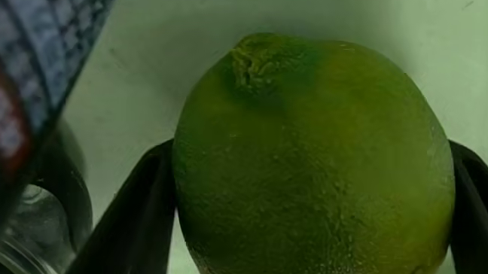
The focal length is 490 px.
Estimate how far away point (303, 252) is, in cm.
9.1
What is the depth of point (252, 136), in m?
0.09
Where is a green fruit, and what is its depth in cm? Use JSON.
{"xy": [313, 159], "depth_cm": 8.9}
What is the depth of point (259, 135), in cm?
9.2
